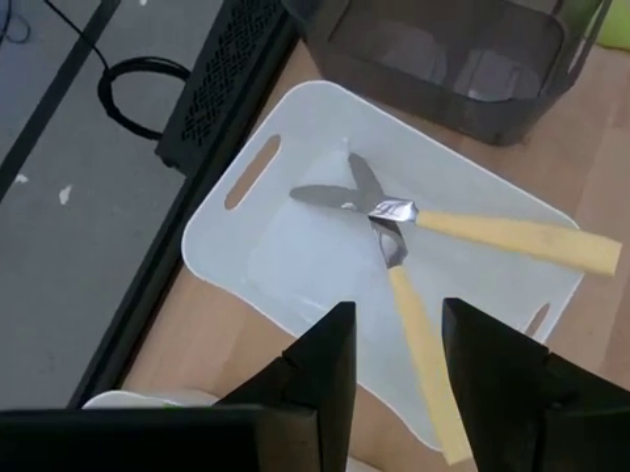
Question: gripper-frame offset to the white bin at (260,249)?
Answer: left: 81 mm, down: 59 mm, forward: 197 mm

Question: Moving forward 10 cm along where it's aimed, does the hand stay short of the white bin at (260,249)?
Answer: yep

